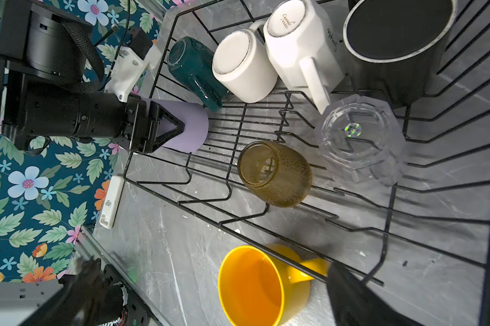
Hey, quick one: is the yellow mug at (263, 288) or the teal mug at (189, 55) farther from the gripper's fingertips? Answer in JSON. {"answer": "teal mug"}
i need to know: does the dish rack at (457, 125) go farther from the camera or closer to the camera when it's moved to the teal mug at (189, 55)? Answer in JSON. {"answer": "farther"}
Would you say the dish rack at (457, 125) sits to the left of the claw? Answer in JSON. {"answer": false}
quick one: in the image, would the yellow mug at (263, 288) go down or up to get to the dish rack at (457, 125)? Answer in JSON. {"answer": "up"}
